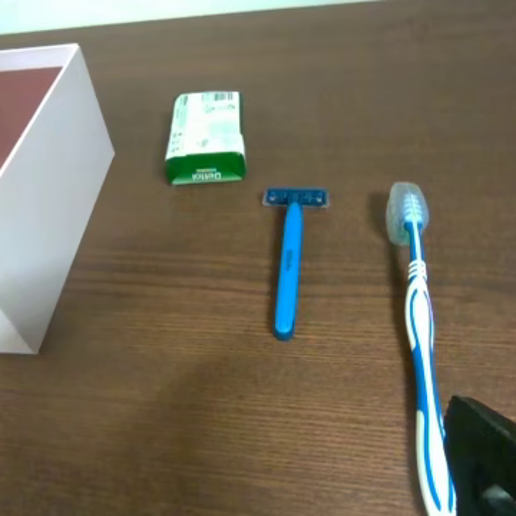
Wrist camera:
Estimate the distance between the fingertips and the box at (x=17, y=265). Approximately 17.6cm
